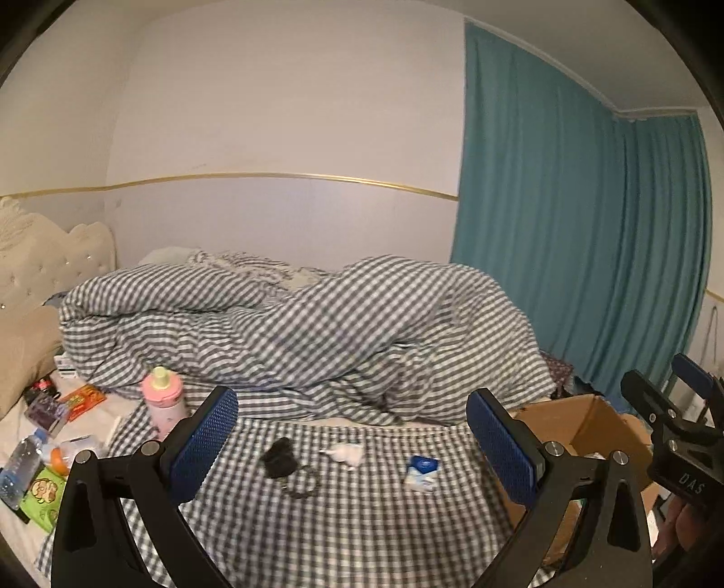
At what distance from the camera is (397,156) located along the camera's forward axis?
1205 mm

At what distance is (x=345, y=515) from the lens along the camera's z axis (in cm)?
35.7

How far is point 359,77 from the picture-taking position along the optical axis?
3.425 ft

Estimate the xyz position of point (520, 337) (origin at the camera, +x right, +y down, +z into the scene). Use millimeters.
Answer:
(438, 71, 627)

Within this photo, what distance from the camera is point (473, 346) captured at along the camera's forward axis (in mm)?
566

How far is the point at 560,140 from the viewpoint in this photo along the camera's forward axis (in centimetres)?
119.7

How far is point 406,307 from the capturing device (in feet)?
1.778

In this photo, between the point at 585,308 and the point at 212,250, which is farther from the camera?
the point at 585,308

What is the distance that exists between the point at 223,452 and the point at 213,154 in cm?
135.0

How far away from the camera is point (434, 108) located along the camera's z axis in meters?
1.118

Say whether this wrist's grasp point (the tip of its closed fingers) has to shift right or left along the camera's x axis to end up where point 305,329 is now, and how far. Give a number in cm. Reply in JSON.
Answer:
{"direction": "left", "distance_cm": 8.5}

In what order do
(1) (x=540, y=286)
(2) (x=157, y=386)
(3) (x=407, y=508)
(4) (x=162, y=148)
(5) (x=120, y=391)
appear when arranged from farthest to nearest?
(1) (x=540, y=286) > (4) (x=162, y=148) > (5) (x=120, y=391) > (2) (x=157, y=386) > (3) (x=407, y=508)

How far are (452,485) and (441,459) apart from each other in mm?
67

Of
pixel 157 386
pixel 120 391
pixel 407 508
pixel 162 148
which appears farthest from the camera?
pixel 162 148

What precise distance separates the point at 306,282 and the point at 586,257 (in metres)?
2.006

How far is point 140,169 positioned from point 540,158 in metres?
2.398

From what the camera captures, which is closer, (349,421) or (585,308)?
(349,421)

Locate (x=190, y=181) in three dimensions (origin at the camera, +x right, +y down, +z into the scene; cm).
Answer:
(-83.7, -66.8, 116.4)

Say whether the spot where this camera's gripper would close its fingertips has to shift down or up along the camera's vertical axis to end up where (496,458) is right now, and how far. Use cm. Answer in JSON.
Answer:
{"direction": "down", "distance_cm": 2.0}

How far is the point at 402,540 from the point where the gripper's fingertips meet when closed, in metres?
0.373

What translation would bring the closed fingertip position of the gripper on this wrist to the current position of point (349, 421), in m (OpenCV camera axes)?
(-0.004, 0.214, 0.458)

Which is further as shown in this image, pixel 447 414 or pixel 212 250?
pixel 212 250

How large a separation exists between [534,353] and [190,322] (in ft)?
2.759

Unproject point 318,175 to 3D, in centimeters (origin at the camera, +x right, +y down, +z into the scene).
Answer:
(-15.7, -64.1, 121.8)

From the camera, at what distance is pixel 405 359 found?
1.747 ft

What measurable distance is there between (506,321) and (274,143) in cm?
124.7

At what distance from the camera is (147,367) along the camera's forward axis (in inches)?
20.29
